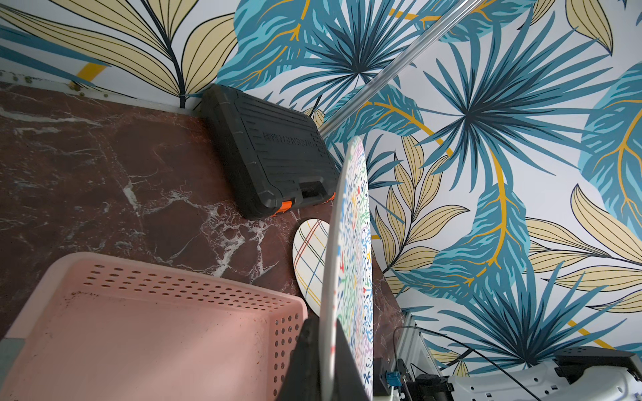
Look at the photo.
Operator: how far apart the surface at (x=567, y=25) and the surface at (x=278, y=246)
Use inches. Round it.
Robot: I get 34 inches.
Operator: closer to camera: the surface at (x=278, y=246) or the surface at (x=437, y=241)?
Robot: The surface at (x=278, y=246) sits closer.
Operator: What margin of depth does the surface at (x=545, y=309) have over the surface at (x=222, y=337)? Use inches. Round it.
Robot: The surface at (x=545, y=309) sits 12 inches further back.
